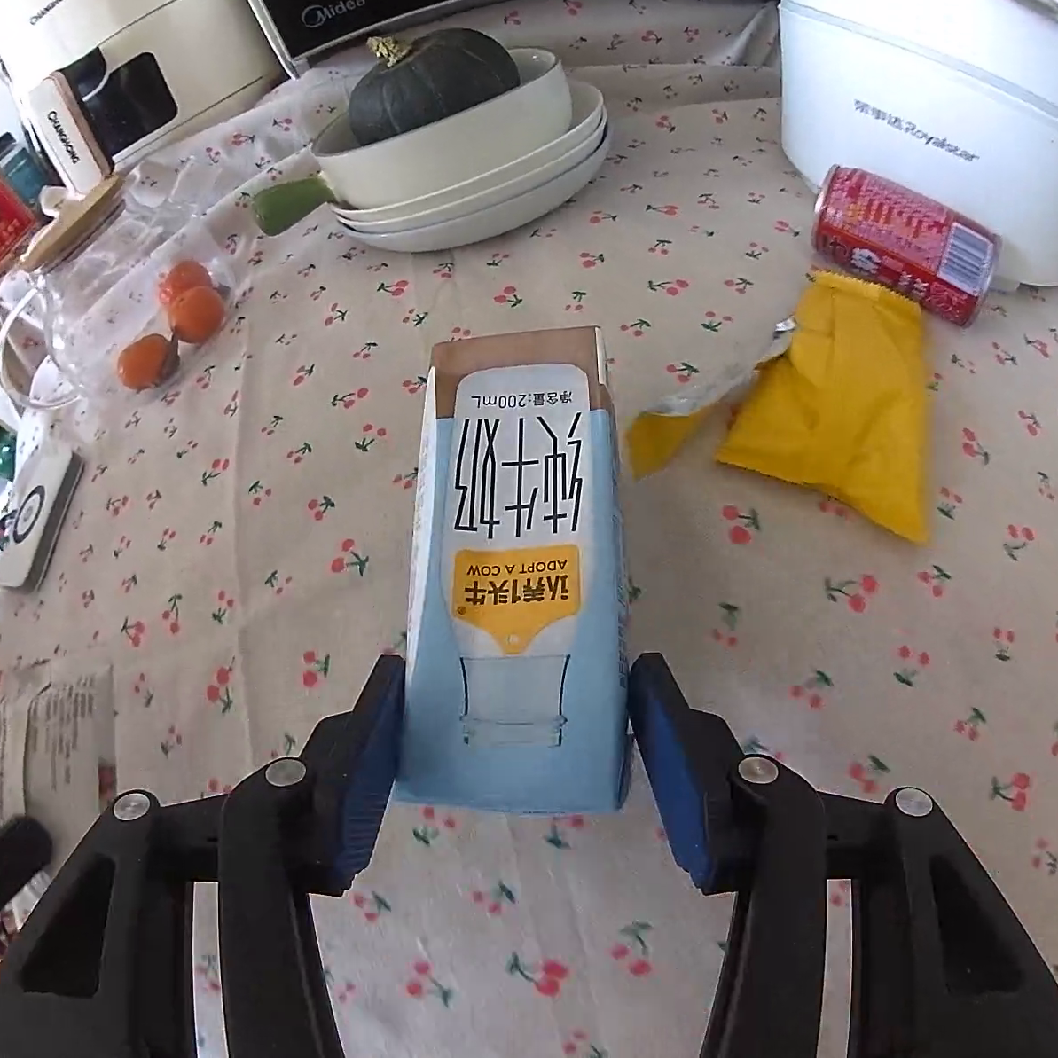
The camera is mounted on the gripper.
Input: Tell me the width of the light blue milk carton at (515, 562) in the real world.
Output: About 0.043 m across.
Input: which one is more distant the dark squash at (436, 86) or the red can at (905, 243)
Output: Farther: the dark squash
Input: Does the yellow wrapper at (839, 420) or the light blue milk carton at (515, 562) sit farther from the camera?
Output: I think the yellow wrapper.
